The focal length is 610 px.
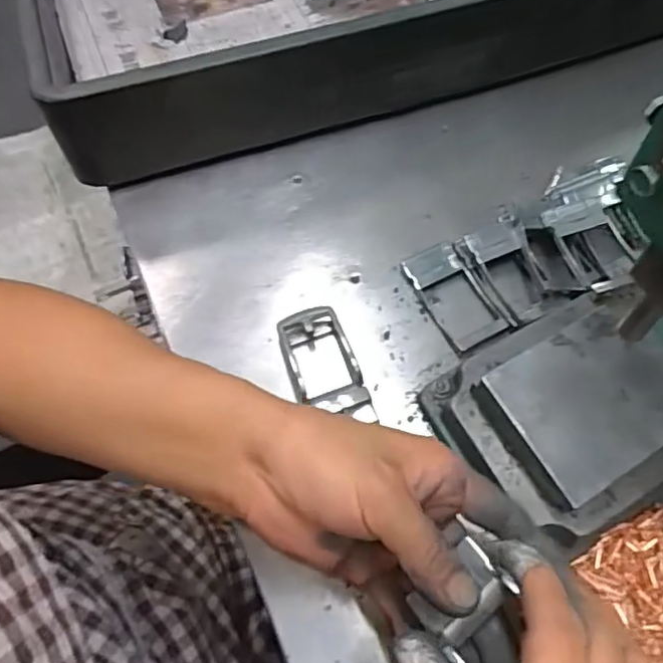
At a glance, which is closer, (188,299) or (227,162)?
(188,299)

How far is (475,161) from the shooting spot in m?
0.425

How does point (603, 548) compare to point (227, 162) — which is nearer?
point (603, 548)

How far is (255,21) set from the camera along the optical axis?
1.605 ft

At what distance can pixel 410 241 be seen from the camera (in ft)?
1.279

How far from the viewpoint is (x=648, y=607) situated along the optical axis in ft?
0.951

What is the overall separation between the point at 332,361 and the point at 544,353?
13.7 centimetres

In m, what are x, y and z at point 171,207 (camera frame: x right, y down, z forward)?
(-0.108, -0.087, 0.420)

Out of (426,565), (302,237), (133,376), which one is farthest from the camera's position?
(302,237)

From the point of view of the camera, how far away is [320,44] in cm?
36.7

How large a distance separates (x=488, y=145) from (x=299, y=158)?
141mm

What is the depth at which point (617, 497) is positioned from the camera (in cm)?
28.6

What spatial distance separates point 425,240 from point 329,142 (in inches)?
4.52

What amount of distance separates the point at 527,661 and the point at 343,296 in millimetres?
229

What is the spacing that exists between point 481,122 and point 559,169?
75 mm

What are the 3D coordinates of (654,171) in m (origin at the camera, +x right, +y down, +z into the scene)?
(0.100, -0.050, 0.174)

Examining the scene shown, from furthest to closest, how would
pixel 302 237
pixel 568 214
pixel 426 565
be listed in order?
pixel 302 237, pixel 568 214, pixel 426 565

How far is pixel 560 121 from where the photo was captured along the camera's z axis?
433mm

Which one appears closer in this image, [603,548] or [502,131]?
[603,548]

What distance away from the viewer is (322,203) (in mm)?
417

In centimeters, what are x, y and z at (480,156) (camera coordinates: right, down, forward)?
(11.1, -13.1, 42.8)

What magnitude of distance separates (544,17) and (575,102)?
0.068 m

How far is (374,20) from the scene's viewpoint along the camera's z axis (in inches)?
14.69
